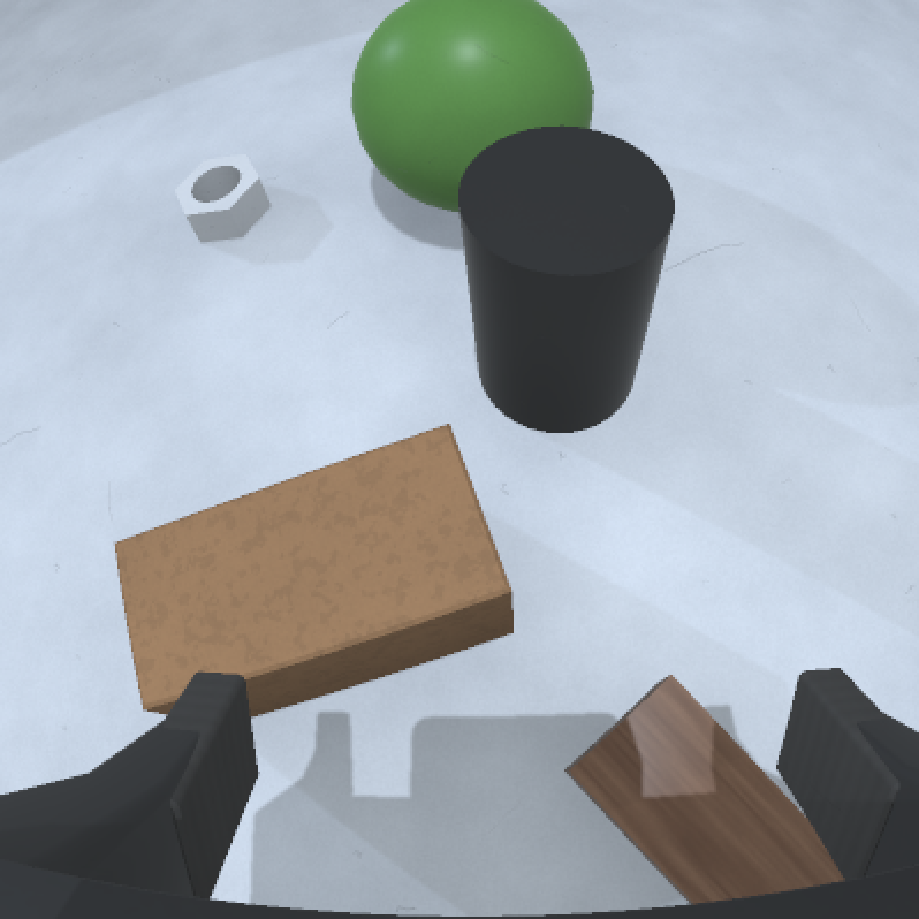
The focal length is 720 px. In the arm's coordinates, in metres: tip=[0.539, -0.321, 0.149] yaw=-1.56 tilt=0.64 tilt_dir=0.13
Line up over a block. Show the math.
Block: at (699, 802)
Going straight down, the gripper lands at: (525, 746)
Gap right in the image: about 0.034 m
Gap up in the image: about -0.013 m
Image right, in the arm's axes = (cos(yaw), sin(yaw)) = (cos(-1.56), sin(-1.56)) = (0.011, -1.000)
Image up, in the arm's axes = (-sin(yaw), cos(yaw)) = (1.000, 0.011)
Move = gap right * image right + gap up * image up = 0.034 * (0.011, -1.000) + (-0.013) * (1.000, 0.011) = (-0.013, -0.034) m
Goal = tip + move = (0.539, -0.321) + (-0.013, -0.034) = (0.526, -0.355) m
Length of the move = sqrt((-0.013)^2 + (-0.034)^2) = 0.036 m
Lined up already (within 0.02 m)? 0.036 >= 0.02, so no
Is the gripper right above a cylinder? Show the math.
Cylinder: at (563, 270)
Going straight down, the gripper lands at: (525, 746)
Gap right in the image: about 0.008 m
Gap up in the image: about 0.076 m
Image right, in the arm's axes = (cos(yaw), sin(yaw)) = (cos(-1.56), sin(-1.56)) = (0.011, -1.000)
Image up, in the arm's axes = (-sin(yaw), cos(yaw)) = (1.000, 0.011)
Move = gap right * image right + gap up * image up = 0.008 * (0.011, -1.000) + 0.076 * (1.000, 0.011) = (0.076, -0.007) m
Goal = tip + move = (0.539, -0.321) + (0.076, -0.007) = (0.615, -0.328) m
Length of the move = sqrt(0.076^2 + (-0.007)^2) = 0.076 m
Lined up (within 0.02 m)? 0.076 >= 0.02, so no
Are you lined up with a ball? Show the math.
Ball: at (464, 84)
Going straight down, the gripper lands at: (525, 746)
Gap right in the image: about -0.009 m
Gap up in the image: about 0.139 m
Image right, in the arm's axes = (cos(yaw), sin(yaw)) = (cos(-1.56), sin(-1.56)) = (0.011, -1.000)
Image up, in the arm's axes = (-sin(yaw), cos(yaw)) = (1.000, 0.011)
Move = gap right * image right + gap up * image up = -0.009 * (0.011, -1.000) + 0.139 * (1.000, 0.011) = (0.139, 0.011) m
Goal = tip + move = (0.539, -0.321) + (0.139, 0.011) = (0.678, -0.310) m
Length of the move = sqrt(0.139^2 + 0.011^2) = 0.139 m
Lined up (within 0.02 m)? 0.139 >= 0.02, so no
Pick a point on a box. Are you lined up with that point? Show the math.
Box: at (319, 579)
Going straight down, the gripper lands at: (525, 746)
Gap right in the image: about -0.037 m
Gap up in the image: about 0.027 m
Image right, in the arm's axes = (cos(yaw), sin(yaw)) = (cos(-1.56), sin(-1.56)) = (0.011, -1.000)
Image up, in the arm's axes = (-sin(yaw), cos(yaw)) = (1.000, 0.011)
Move = gap right * image right + gap up * image up = -0.037 * (0.011, -1.000) + 0.027 * (1.000, 0.011) = (0.027, 0.037) m
Goal = tip + move = (0.539, -0.321) + (0.027, 0.037) = (0.566, -0.284) m
Length of the move = sqrt(0.027^2 + 0.037^2) = 0.046 m
Lined up (within 0.02 m)? 0.046 >= 0.02, so no
